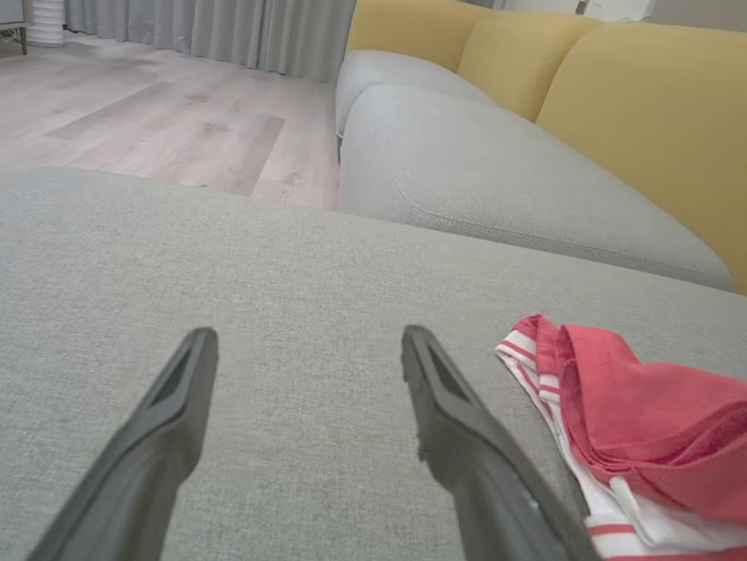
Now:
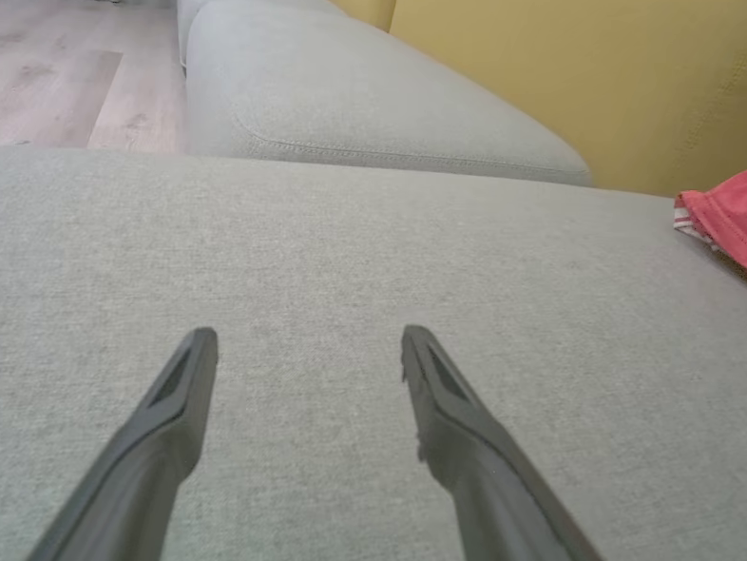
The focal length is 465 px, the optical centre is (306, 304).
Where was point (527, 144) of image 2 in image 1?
[667, 243]
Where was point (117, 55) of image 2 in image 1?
[280, 120]
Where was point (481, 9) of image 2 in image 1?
[633, 113]
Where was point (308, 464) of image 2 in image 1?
hidden
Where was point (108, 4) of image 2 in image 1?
[276, 75]
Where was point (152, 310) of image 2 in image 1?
[372, 321]
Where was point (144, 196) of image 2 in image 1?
[354, 245]
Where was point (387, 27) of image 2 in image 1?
[534, 118]
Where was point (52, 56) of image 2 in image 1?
[228, 116]
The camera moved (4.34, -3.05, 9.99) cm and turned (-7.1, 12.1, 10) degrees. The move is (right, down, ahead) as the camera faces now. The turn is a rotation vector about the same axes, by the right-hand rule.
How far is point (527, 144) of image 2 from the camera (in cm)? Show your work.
In image 1: (667, 243)
Lens distortion: too large to triangulate
Estimated depth ~ 63.8 cm
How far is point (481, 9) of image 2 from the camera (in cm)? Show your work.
In image 1: (633, 113)
Lens distortion: too large to triangulate
Estimated depth ~ 100.5 cm
